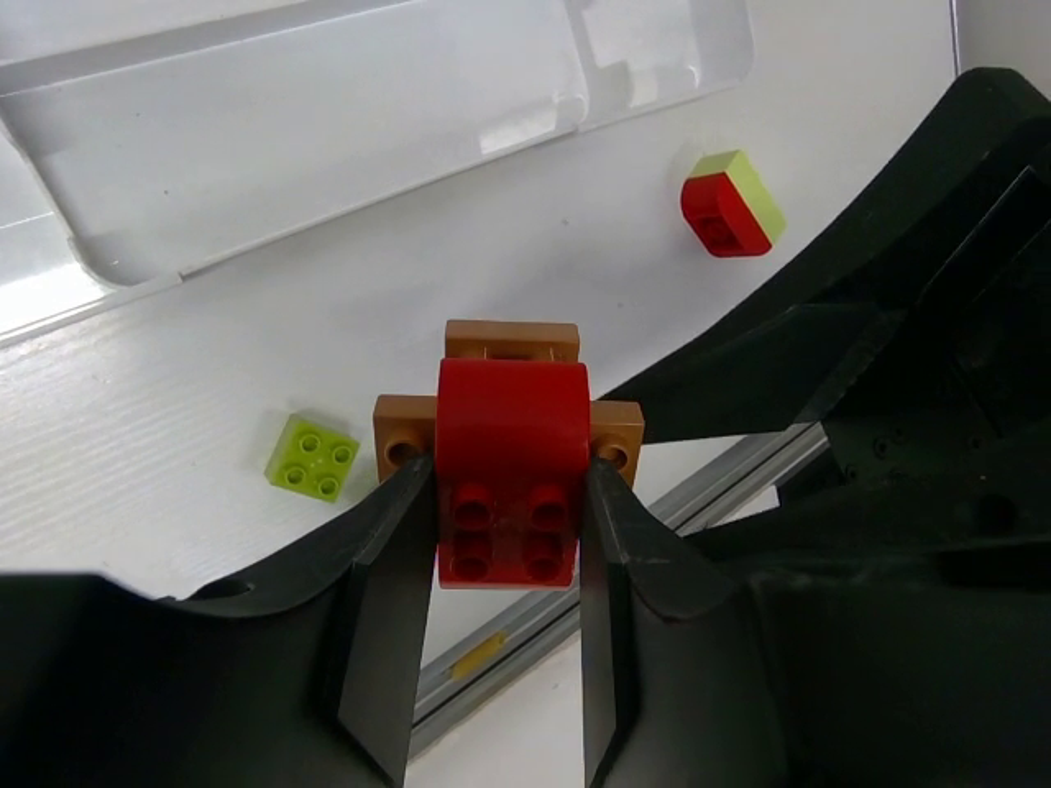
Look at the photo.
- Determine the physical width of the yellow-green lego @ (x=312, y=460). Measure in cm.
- 3.4 cm
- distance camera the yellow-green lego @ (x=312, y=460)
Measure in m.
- 0.296 m
